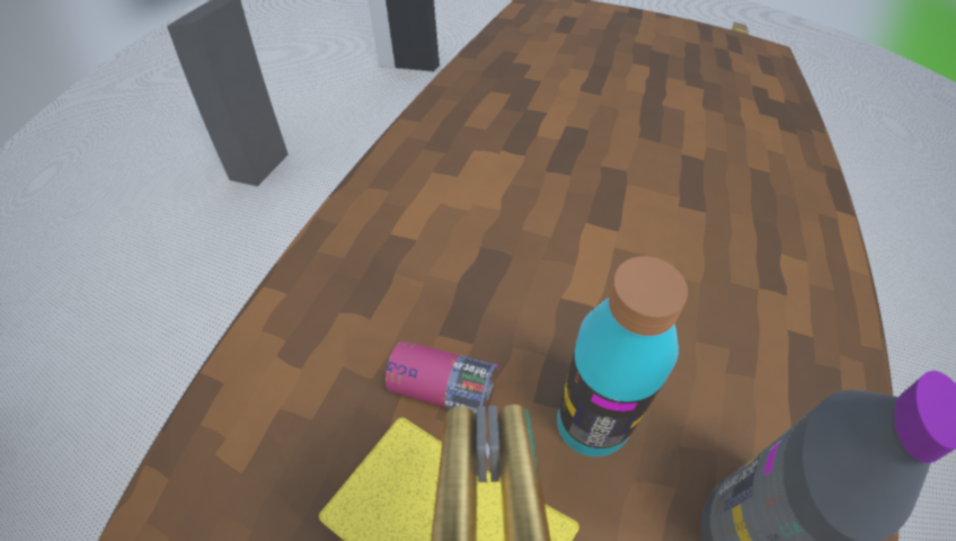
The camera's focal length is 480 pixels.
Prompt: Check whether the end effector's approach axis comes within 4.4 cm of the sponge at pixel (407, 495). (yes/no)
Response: No

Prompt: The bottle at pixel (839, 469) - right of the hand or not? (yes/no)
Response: Yes

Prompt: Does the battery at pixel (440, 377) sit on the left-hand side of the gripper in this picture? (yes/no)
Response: Yes

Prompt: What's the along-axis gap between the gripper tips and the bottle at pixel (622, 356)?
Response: ~0.061 m

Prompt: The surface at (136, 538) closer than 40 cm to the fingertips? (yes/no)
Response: Yes

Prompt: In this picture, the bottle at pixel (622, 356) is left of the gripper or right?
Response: Right

